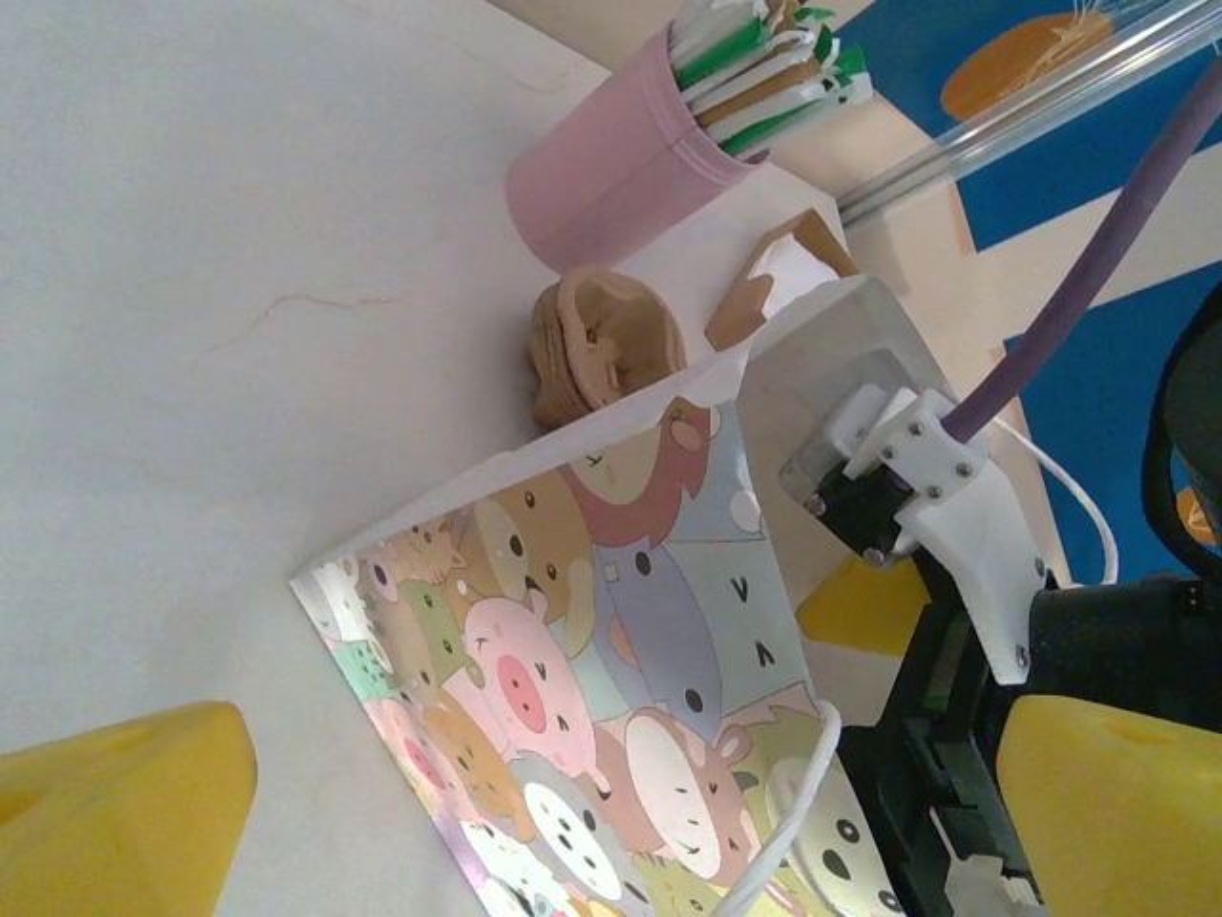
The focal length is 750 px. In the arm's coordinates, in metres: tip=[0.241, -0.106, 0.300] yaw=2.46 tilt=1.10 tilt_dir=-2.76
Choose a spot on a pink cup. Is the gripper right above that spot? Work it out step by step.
Pink cup: at (631, 163)
Spot straight below the gripper: (109, 787)
Gap right in the image ≈ 0.171 m
Gap up in the image ≈ 0.351 m
Image right, in the arm's axes = (cos(yaw), sin(yaw)) = (cos(2.46), sin(2.46)) = (-0.777, 0.630)
Image up, in the arm's axes = (-sin(yaw), cos(yaw)) = (-0.630, -0.777)
Move = gap right · image right + gap up · image up = 0.171 · (-0.777, 0.630) + 0.351 · (-0.630, -0.777) = (-0.354, -0.165) m
New position = tip + move = (0.241, -0.106) + (-0.354, -0.165) = (-0.113, -0.271) m
Length of the move = √((-0.354)² + (-0.165)²) = 0.391 m
Lined up (within 0.02 m)? 0.391 ≥ 0.02, so no
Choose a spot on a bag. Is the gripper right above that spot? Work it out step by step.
Bag: at (566, 640)
Spot straight below the gripper: (109, 787)
Gap right in the image ≈ 0.067 m
Gap up in the image ≈ 0.036 m
Image right, in the arm's axes = (cos(yaw), sin(yaw)) = (cos(2.46), sin(2.46)) = (-0.777, 0.630)
Image up, in the arm's axes = (-sin(yaw), cos(yaw)) = (-0.630, -0.777)
Move = gap right · image right + gap up · image up = 0.067 · (-0.777, 0.630) + 0.036 · (-0.630, -0.777) = (-0.075, 0.014) m
New position = tip + move = (0.241, -0.106) + (-0.075, 0.014) = (0.166, -0.092) m
Length of the move = √((-0.075)² + 0.014²) = 0.076 m
Lined up (within 0.02 m)? 0.076 ≥ 0.02, so no
